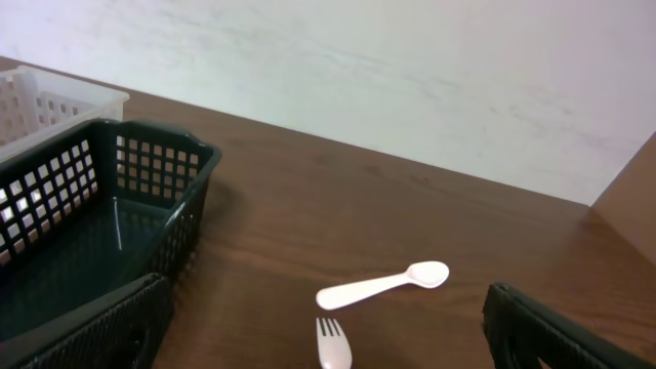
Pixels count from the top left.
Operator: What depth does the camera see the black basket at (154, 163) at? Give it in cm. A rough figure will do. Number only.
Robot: 33
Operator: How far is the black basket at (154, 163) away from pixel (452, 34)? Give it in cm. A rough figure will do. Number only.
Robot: 46
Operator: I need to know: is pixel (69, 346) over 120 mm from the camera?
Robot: no
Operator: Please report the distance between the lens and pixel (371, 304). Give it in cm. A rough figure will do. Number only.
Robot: 31
